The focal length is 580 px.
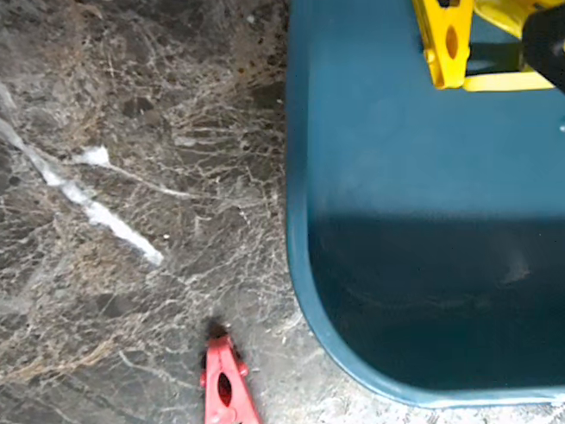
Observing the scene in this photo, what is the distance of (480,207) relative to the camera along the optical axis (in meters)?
0.23

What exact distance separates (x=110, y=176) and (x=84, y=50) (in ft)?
0.14

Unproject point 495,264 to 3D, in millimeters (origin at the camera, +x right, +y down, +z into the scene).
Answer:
(88, 20, 230)

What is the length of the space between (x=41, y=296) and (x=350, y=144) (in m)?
0.12

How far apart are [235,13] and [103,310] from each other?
11.2 centimetres

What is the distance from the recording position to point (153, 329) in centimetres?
22.6

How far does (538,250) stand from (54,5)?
0.663ft

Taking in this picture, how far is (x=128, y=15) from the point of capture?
0.700 ft

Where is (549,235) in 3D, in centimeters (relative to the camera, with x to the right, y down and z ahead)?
(11.3, 0.9, 23.1)

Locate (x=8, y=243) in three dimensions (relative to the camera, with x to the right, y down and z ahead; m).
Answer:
(-0.092, 0.010, 0.219)

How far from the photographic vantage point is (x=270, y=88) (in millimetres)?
220

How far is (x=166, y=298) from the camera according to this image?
225mm

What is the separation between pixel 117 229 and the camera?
221 mm

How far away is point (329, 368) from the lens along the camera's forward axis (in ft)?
0.77

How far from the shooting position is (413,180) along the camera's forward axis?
0.22 metres

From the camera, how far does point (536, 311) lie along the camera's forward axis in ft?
0.74
